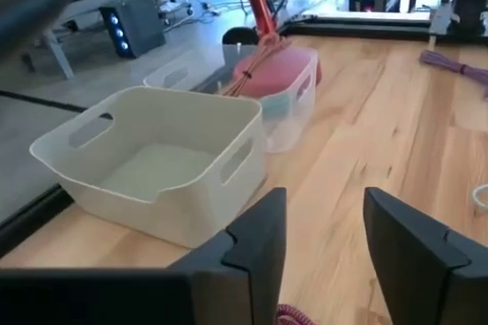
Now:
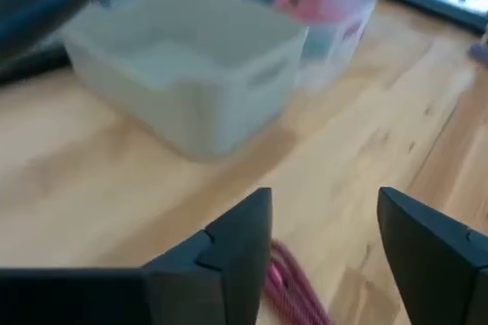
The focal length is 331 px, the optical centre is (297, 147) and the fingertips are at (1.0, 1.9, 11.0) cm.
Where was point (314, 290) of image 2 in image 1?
out of view
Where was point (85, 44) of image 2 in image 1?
[76, 179]
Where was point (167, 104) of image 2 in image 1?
[160, 212]
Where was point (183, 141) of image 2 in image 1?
[184, 238]
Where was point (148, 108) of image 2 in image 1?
[147, 219]
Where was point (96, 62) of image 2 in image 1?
[91, 192]
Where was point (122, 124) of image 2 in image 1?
[129, 238]
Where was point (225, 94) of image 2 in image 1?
[205, 189]
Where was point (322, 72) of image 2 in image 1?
[290, 129]
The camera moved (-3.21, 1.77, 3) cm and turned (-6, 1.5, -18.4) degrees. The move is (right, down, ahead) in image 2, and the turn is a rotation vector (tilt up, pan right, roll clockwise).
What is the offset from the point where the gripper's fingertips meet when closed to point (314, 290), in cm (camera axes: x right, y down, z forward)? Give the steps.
Match in image 1: out of view, so can't triangulate
Depth ≈ 20.8 cm
Right of the camera = (x - centre x) * depth / focal length = (314 - 297) * 20.8 / 331 = 1.1 cm
Down from the camera = (y - centre y) * depth / focal length = (290 - 147) * 20.8 / 331 = 9.0 cm
Offset = (right, down, depth) - fingertips = (1.1, 9.0, 20.8) - (1.0, 1.9, 11.0) = (0.1, 7.1, 9.8) cm
Between the fingers? no
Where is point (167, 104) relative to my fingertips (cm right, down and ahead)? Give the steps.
Match in image 1: (160, 212)
Lens distortion: small
With the camera's turn undone = (160, 212) rotated by (6, -1.5, 18.4) degrees = (143, 130)
Shift in y = 130 - 104 = 26 px
Pixels from centre = 130 - 147 = -17 px
Depth = (focal length * move down - pixels from centre * move ahead) / shift = (331 * 1.77 - (-17) * 3) / 26 = (585.87 - (-51)) / 26 = 636.87 / 26 = 24.5 cm
Right of the camera = (x - centre x) * depth / focal length = (167 - 297) * 24.5 / 331 = -9.6 cm
Down from the camera = (y - centre y) * depth / focal length = (104 - 147) * 24.5 / 331 = -3.2 cm
Offset = (right, down, depth) - fingertips = (-9.6, -3.2, 24.5) - (1.0, 1.9, 11.0) = (-10.6, -5.1, 13.5) cm
Between the fingers? no
